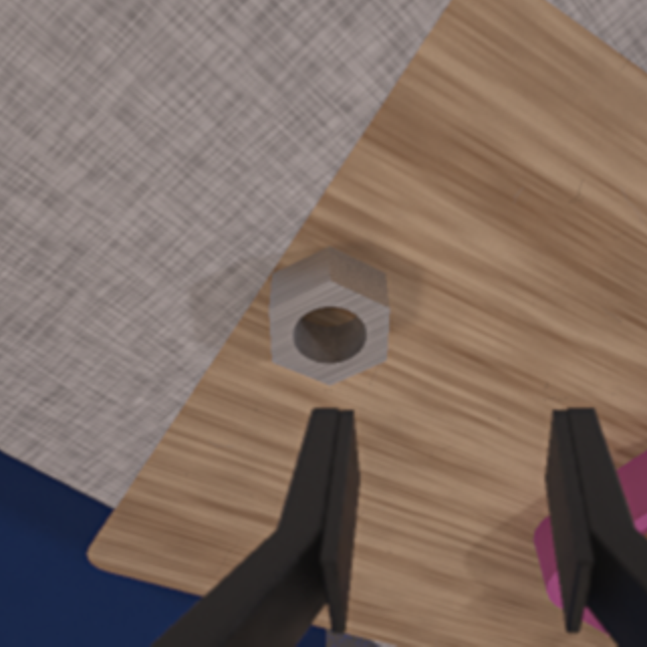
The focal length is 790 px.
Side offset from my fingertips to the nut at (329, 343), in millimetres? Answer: I'd say 39 millimetres left.
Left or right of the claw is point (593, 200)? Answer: Right.
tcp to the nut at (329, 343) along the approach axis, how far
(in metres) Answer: 0.120 metres in the pointing direction.
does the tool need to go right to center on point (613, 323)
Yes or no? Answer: yes
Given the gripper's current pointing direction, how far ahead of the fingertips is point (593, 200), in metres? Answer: About 0.141 metres, forward only.
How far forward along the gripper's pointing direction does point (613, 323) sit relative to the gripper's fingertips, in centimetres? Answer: Still 14.2 centimetres.
